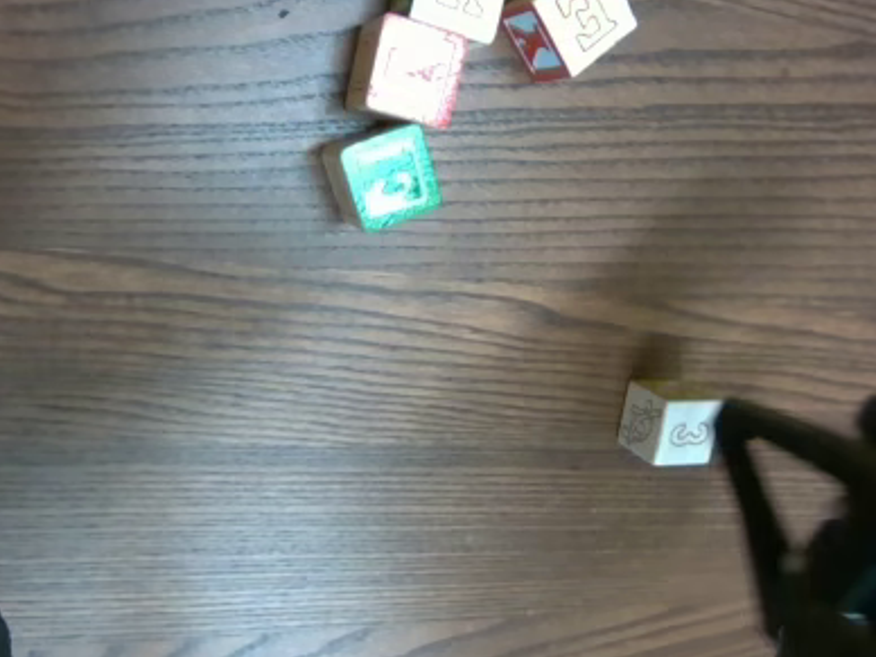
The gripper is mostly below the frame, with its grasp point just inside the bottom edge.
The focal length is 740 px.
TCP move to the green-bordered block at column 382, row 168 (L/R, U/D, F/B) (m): 0.001 right, 0.029 up, 0.181 forward
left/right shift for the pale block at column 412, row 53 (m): 0.010 right
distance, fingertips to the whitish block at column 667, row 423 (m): 0.251
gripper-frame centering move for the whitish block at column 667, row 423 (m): 0.122 right, 0.081 down
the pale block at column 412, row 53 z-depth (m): 0.236
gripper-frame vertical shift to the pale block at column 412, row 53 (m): 0.064 up
